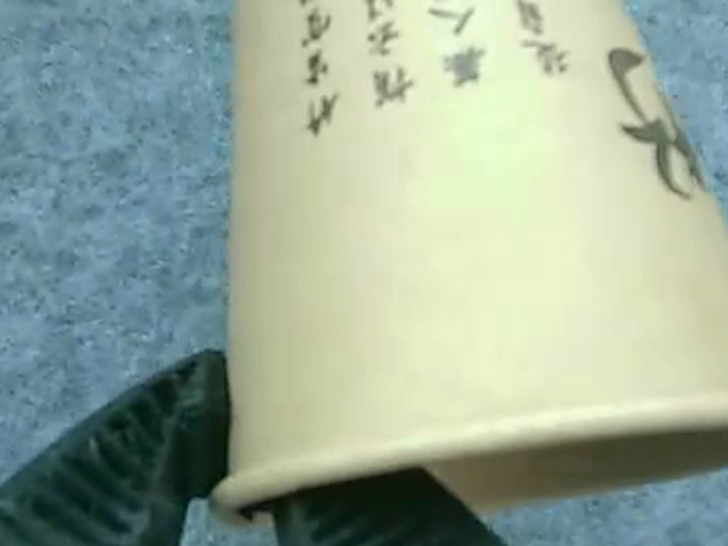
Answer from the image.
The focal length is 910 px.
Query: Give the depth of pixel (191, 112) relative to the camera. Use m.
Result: 0.196 meters
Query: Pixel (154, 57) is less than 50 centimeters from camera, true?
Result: Yes
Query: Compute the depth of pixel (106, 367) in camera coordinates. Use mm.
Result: 185 millimeters
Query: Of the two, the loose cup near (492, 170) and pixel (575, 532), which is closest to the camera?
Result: The loose cup near (492, 170)
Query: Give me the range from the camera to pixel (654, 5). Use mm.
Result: 225 millimeters
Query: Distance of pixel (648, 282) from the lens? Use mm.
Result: 96 millimeters
